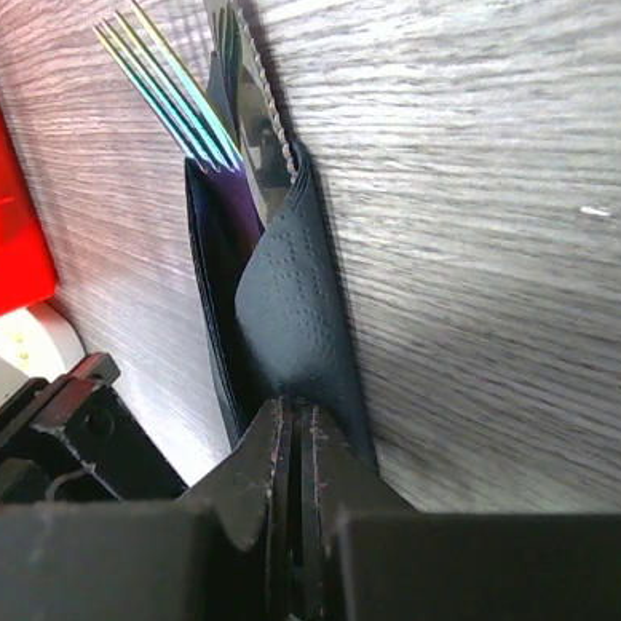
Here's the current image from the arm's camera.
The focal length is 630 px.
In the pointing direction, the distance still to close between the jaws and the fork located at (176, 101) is 0.07 m.
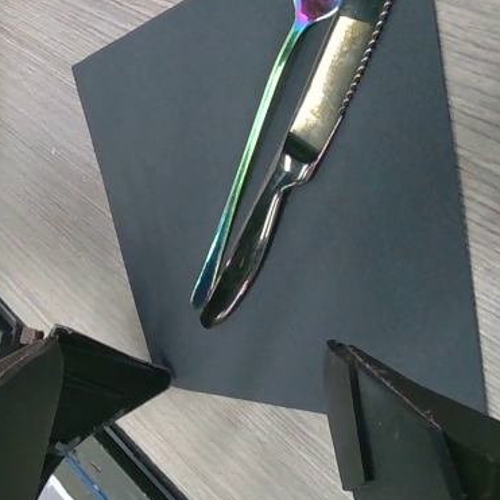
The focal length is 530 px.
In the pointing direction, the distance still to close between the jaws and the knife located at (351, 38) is 0.11 m.
